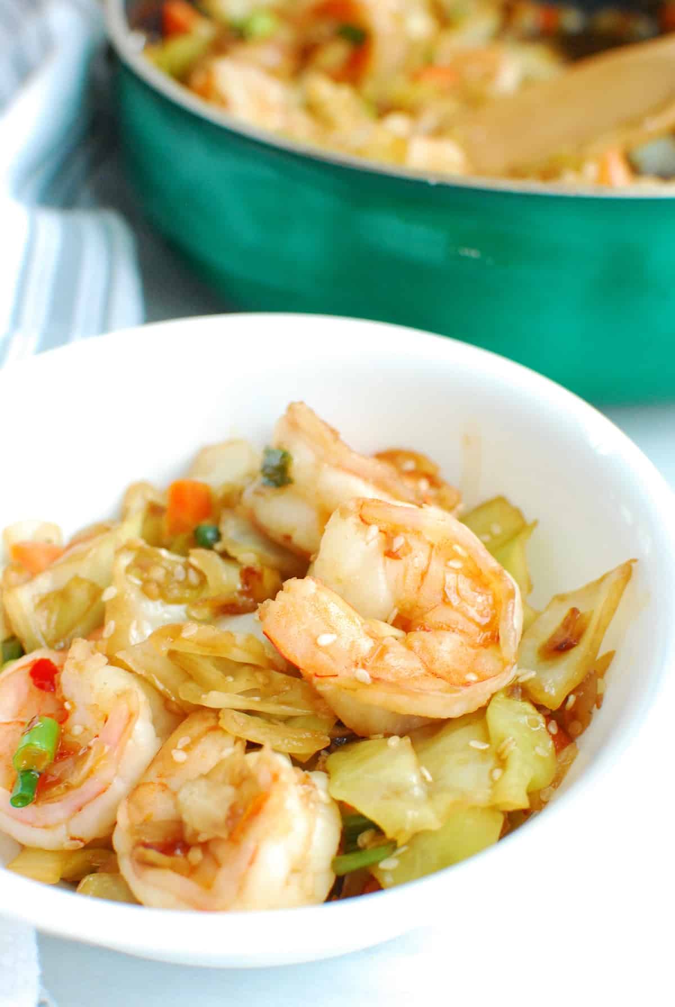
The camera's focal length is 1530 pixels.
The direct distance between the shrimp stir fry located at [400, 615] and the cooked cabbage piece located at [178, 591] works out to 52 mm.
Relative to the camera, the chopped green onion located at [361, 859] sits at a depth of 275 mm.
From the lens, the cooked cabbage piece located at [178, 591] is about 327 mm away.
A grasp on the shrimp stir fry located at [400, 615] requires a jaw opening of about 44 mm.
